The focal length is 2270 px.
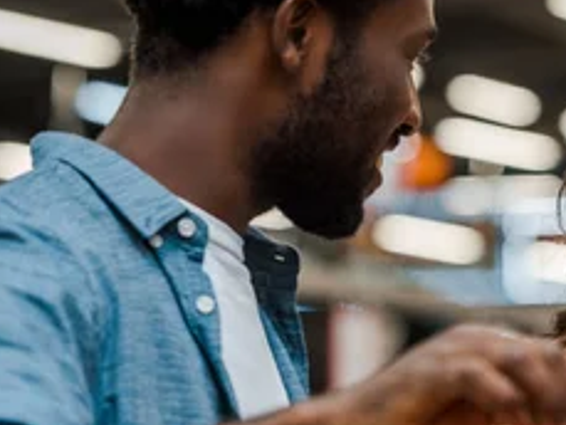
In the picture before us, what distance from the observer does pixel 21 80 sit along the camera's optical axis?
22128 mm

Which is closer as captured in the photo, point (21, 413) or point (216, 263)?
point (21, 413)

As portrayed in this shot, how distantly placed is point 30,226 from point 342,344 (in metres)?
8.58

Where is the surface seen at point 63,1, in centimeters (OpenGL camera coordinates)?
(-174, 167, -1825)

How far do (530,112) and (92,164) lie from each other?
2139cm

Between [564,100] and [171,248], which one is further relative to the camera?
[564,100]

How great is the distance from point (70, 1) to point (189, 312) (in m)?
16.6

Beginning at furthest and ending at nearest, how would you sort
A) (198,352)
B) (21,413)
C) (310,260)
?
1. (310,260)
2. (198,352)
3. (21,413)

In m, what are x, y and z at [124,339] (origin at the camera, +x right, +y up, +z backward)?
(-0.12, -0.09, -1.69)

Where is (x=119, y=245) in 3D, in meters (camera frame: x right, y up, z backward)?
(-0.12, -0.03, -1.73)

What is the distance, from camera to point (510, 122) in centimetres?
2309

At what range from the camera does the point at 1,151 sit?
2334 cm

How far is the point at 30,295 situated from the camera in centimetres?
159

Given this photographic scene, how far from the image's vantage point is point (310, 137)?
69.5 inches

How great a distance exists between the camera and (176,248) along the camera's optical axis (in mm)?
1777

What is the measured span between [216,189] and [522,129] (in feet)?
72.5

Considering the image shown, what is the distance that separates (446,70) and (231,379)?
781 inches

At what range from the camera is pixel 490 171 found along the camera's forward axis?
2636 centimetres

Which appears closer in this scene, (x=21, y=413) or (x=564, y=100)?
(x=21, y=413)

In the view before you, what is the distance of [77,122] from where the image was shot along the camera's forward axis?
57.9 ft

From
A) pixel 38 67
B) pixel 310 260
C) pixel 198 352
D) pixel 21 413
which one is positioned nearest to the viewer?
pixel 21 413

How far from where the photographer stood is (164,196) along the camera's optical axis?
1.77 m

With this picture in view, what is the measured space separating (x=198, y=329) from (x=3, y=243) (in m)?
0.20
